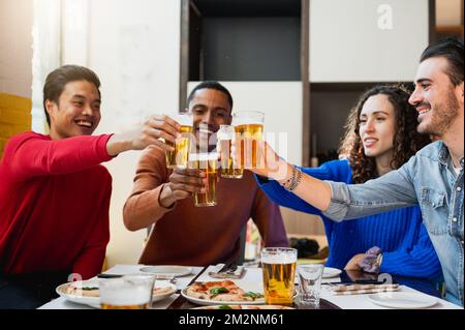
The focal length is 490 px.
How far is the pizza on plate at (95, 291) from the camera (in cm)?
84.5
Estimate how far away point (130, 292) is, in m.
0.64
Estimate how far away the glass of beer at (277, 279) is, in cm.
85.6
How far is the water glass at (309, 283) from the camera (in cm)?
86.4
